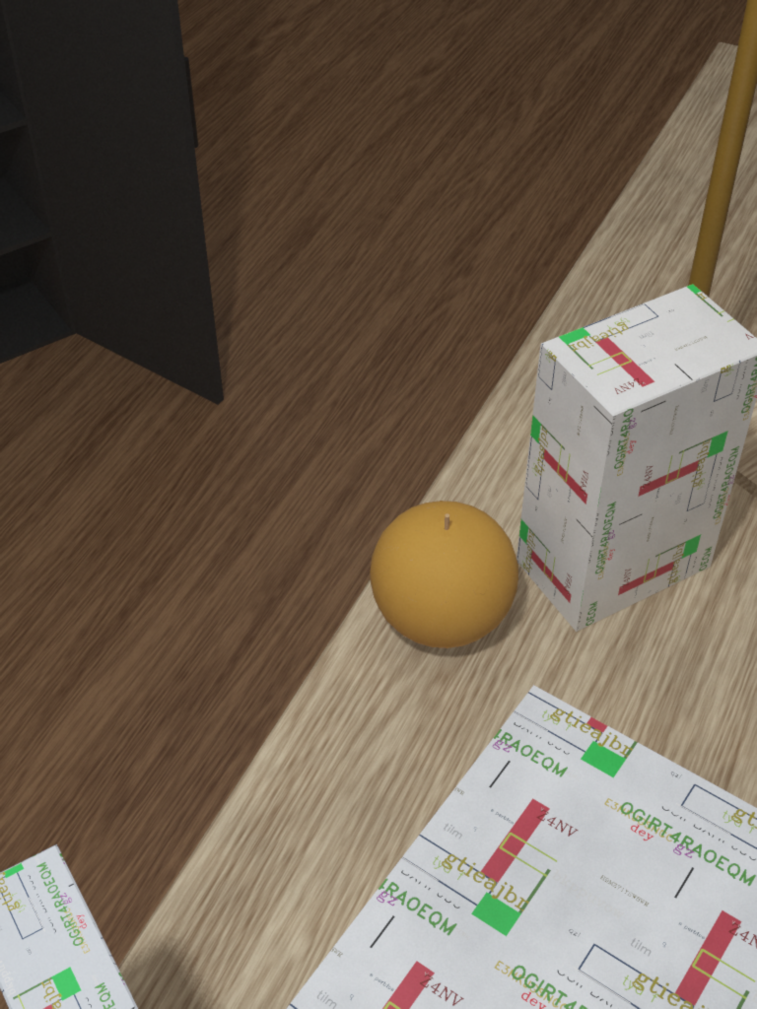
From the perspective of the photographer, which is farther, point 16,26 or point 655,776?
point 16,26

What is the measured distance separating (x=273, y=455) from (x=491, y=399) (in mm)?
1063

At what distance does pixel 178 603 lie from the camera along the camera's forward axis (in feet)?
5.773

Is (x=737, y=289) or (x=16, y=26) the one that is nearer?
(x=737, y=289)

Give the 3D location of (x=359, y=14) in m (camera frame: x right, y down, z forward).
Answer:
(-0.040, -1.028, 2.834)

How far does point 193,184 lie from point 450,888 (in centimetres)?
125.7

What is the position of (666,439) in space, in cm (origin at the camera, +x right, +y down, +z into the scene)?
(14.6, -3.3, 68.6)

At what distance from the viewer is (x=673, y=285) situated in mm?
989

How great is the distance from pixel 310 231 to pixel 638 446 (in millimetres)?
1713

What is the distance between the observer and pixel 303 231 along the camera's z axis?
2.314 meters

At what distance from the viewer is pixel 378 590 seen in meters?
0.737

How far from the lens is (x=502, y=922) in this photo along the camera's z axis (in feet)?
2.140

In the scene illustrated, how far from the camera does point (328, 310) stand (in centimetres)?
216.7

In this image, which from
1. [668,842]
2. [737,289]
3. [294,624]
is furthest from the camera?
[294,624]

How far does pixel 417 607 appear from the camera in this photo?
718mm

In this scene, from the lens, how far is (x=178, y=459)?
193.9 centimetres

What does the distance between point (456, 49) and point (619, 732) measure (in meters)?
2.261

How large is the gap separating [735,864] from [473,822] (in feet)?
0.432

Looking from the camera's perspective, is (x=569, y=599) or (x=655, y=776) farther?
(x=569, y=599)

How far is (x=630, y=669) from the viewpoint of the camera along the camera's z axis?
2.475ft

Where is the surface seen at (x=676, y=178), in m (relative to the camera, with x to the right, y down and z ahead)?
(0.239, -0.261, 1.082)

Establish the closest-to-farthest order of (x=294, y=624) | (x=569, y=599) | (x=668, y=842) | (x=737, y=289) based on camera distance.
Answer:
(x=668, y=842), (x=569, y=599), (x=737, y=289), (x=294, y=624)

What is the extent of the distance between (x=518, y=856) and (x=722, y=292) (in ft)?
1.594
